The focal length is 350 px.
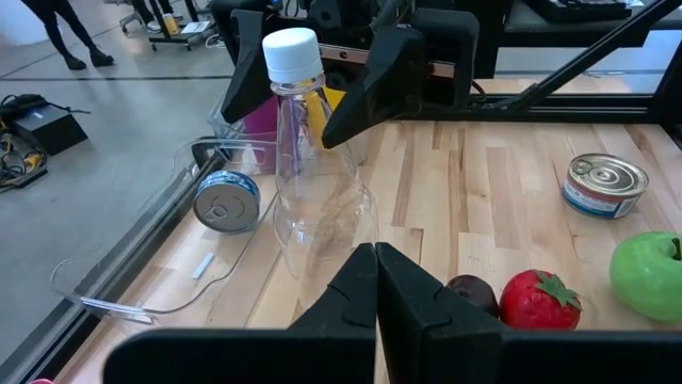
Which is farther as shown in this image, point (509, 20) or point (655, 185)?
point (509, 20)

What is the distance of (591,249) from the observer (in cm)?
40.1

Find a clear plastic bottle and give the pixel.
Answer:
(309, 170)

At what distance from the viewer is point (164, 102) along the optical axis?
2.992 meters

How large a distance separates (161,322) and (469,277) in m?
0.345

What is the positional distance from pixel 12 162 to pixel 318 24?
323.5 centimetres

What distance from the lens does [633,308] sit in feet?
1.073

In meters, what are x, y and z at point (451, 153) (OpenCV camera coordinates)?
(0.178, -0.070, 0.570)

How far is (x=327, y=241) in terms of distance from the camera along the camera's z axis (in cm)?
23.0

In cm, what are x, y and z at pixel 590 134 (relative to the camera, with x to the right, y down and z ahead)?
(40.9, -10.0, 56.5)

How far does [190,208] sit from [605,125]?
2.296 feet

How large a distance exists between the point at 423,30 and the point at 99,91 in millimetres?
4100

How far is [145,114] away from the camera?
2870 mm

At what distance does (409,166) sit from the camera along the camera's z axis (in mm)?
556

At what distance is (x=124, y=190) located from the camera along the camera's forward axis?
2.099 m

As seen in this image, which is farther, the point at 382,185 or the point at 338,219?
the point at 382,185

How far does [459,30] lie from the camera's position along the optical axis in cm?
19.0

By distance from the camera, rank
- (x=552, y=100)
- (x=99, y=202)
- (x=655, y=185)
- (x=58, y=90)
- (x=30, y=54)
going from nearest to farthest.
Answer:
(x=655, y=185) < (x=552, y=100) < (x=99, y=202) < (x=58, y=90) < (x=30, y=54)
